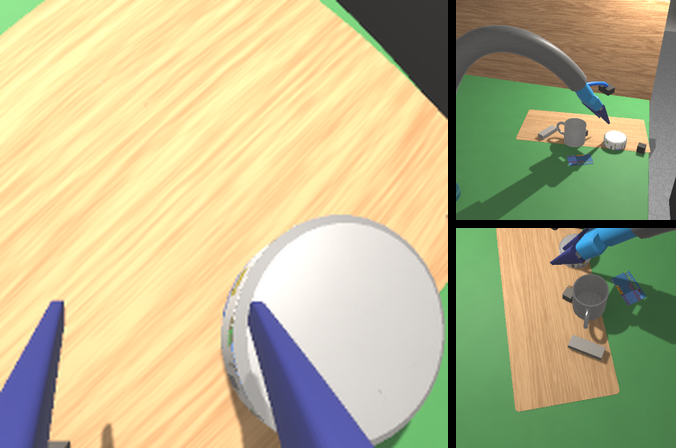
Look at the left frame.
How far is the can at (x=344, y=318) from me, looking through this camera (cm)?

Estimated at 16.0 centimeters.

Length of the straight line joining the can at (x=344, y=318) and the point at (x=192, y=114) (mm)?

I get 107 millimeters.

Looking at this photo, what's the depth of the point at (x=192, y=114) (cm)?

It's roughly 20.7 centimeters from the lens.

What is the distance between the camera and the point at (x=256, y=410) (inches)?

The camera is 6.0 inches from the point at (x=256, y=410).

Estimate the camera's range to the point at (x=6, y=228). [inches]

That's 7.2 inches.

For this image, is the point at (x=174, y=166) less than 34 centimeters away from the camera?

yes

